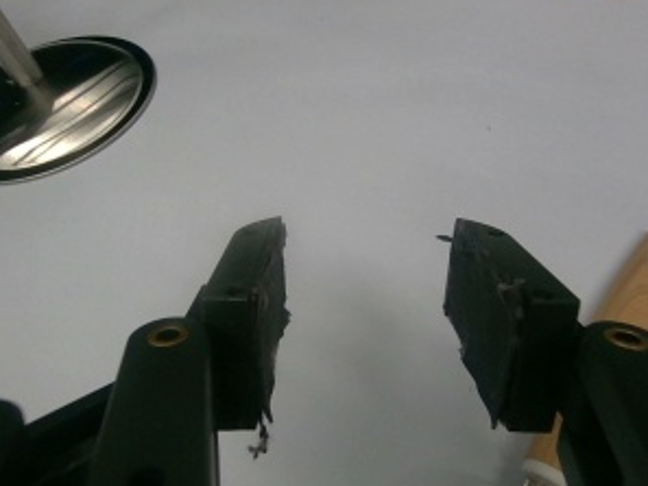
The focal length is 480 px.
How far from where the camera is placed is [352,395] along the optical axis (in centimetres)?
18.1

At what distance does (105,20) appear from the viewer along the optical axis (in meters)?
0.367

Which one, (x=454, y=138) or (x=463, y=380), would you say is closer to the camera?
(x=463, y=380)

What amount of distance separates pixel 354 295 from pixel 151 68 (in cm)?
22.1

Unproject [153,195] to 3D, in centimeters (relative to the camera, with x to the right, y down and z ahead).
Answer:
(-9.1, -2.6, 25.2)

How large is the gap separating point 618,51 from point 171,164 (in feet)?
0.888

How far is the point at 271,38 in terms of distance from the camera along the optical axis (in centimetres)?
32.8

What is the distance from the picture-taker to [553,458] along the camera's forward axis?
5.74 inches

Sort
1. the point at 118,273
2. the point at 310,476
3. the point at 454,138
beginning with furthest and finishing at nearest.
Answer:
the point at 454,138, the point at 118,273, the point at 310,476

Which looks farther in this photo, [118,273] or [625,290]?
[118,273]

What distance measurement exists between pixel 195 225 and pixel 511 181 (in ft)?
0.517

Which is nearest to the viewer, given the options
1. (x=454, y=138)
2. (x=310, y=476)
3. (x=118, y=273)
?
(x=310, y=476)

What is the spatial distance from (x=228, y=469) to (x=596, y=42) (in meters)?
0.310

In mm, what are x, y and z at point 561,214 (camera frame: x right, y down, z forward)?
(109, -13, 218)

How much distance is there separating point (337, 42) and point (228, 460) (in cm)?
26.1

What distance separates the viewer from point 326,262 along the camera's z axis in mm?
216

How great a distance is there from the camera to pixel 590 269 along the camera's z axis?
0.201m

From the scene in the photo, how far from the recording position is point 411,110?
0.270 metres

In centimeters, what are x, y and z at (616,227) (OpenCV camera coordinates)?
(13.0, -0.7, 21.1)

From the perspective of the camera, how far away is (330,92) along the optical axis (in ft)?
0.937

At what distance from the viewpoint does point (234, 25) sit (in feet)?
1.125

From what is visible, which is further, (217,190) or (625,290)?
(217,190)

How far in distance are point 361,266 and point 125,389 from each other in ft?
0.521
